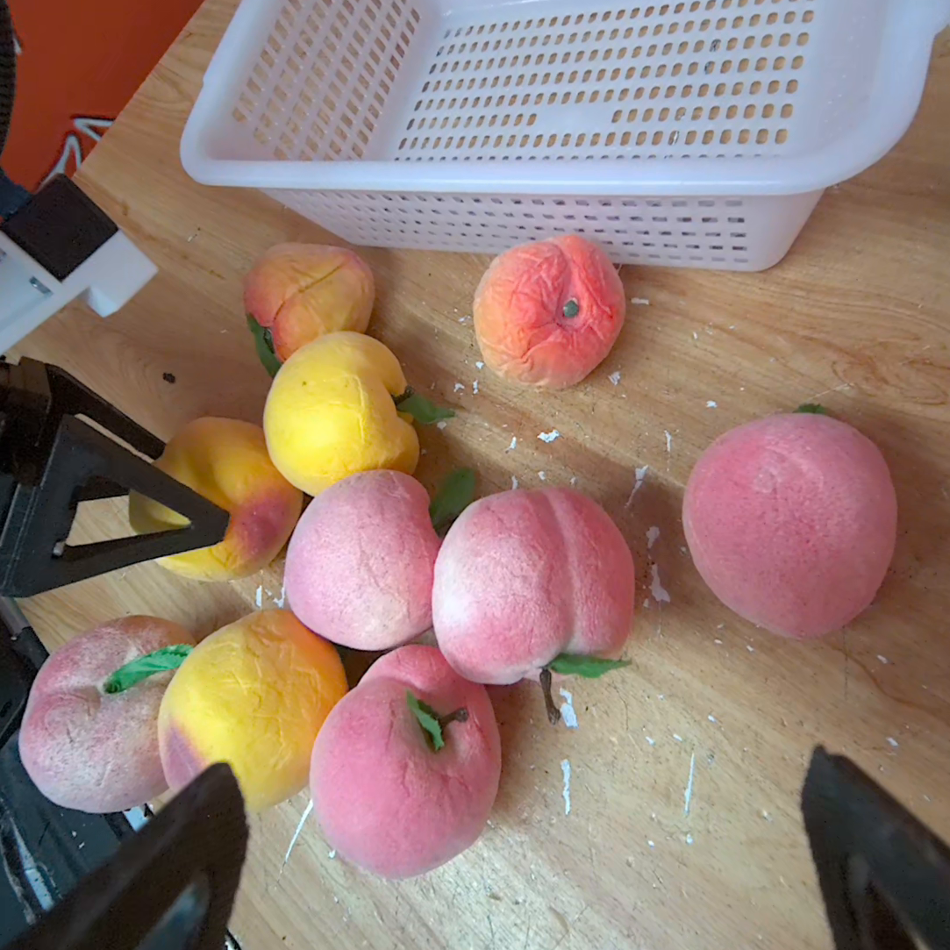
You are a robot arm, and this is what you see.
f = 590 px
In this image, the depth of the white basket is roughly 16 inches.
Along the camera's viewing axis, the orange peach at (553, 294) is 10 inches out.
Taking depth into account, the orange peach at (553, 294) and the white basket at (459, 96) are 9 inches apart.
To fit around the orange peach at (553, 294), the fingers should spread 3 inches.
